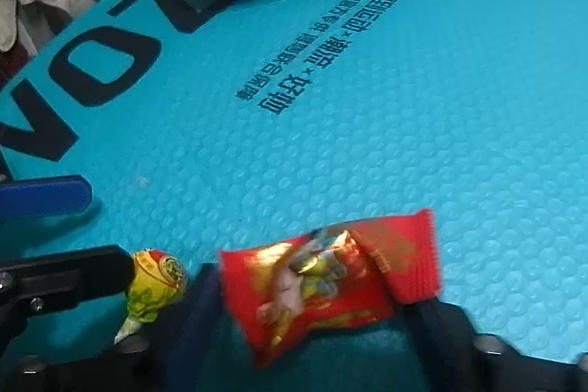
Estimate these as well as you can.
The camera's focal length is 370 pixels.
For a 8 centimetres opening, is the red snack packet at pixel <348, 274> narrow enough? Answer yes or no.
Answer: Yes.
